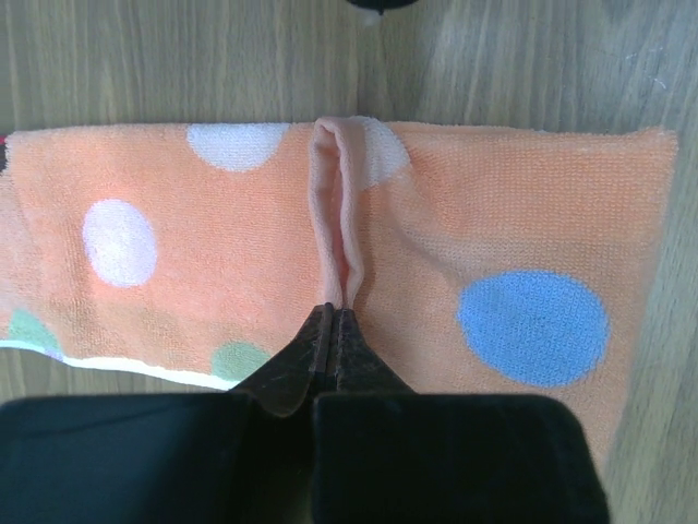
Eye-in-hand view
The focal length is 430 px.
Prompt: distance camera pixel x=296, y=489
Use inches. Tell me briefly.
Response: Looks like 2.5 inches.

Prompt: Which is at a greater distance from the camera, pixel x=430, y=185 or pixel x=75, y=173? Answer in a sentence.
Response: Pixel x=75, y=173 is further away.

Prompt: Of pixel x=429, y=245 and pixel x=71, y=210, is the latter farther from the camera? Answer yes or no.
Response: Yes.

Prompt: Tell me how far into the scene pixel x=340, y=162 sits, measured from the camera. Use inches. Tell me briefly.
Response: Approximately 5.8 inches.

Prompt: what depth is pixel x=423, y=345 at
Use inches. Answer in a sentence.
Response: It's about 6.3 inches away.

